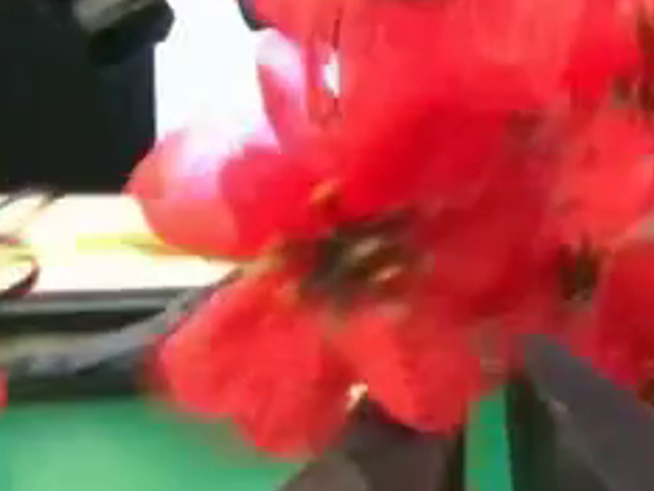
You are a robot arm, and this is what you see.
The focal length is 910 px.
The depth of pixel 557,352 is 0.095 metres.
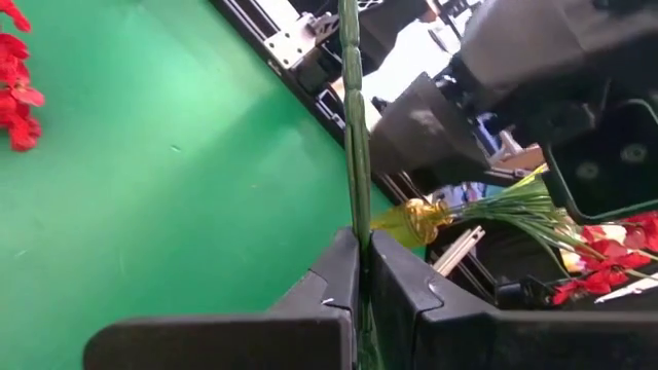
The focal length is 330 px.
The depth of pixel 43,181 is 0.252 metres.
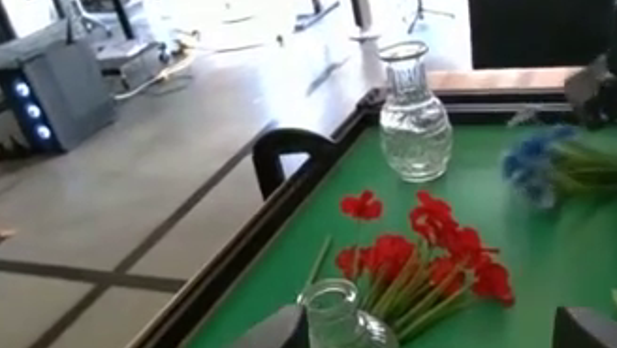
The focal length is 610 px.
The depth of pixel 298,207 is 0.644 metres.
